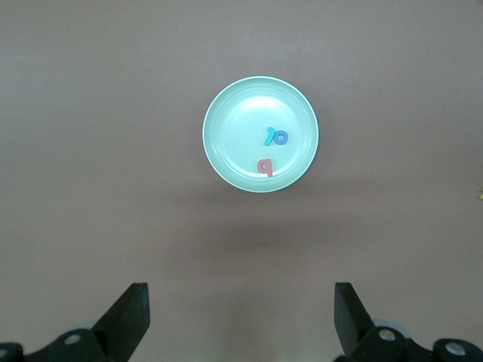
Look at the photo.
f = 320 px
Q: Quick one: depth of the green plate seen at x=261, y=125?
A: 55.3 centimeters
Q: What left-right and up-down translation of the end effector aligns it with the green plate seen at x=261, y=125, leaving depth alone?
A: right: 0.7 centimeters / up: 10.6 centimeters
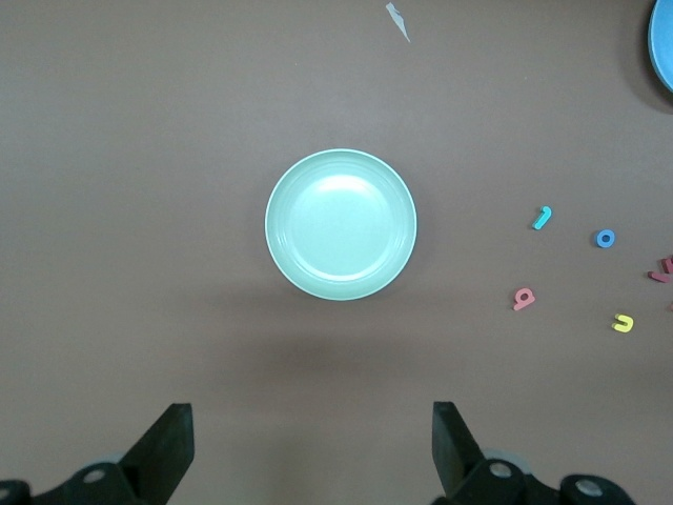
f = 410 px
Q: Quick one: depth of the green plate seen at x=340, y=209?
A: 54.9 centimeters
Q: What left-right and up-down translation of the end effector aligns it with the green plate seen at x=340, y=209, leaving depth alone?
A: right: 1.0 centimeters / up: 9.1 centimeters
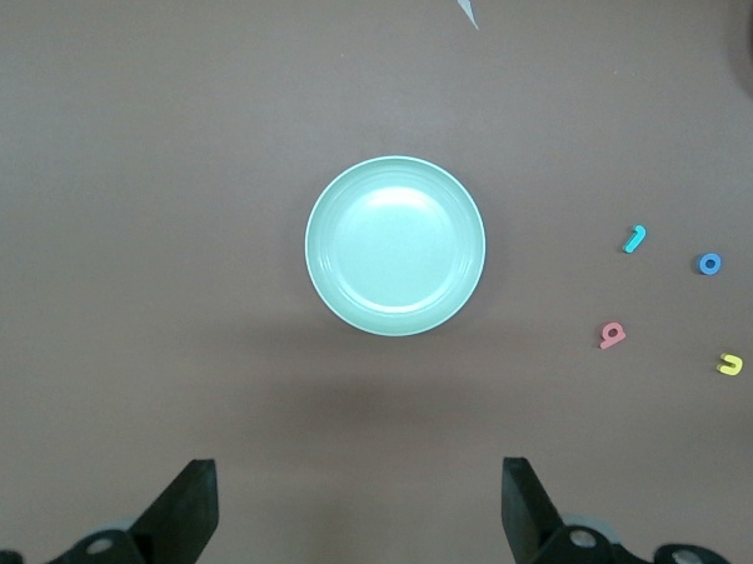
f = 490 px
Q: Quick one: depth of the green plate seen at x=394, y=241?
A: 55.1 centimeters
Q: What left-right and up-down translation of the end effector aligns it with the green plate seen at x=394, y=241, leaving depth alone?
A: right: 1.3 centimeters / up: 7.7 centimeters
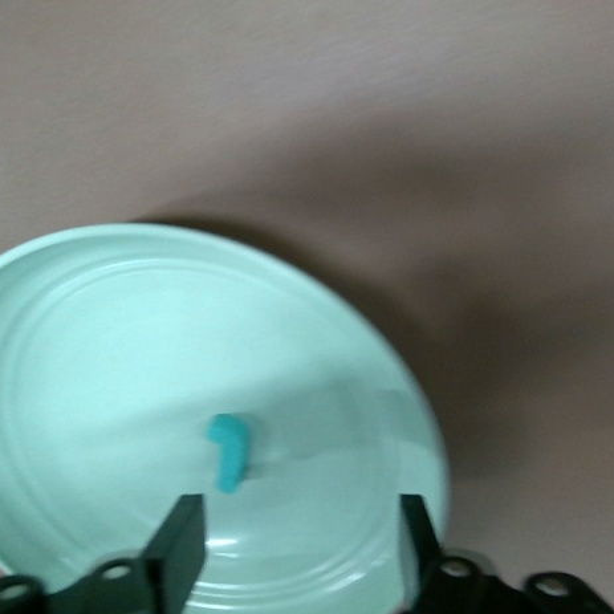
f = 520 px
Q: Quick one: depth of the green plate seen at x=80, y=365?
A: 19.7 centimeters
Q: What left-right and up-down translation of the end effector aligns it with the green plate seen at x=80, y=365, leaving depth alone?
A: left: 8.7 centimeters / up: 4.3 centimeters
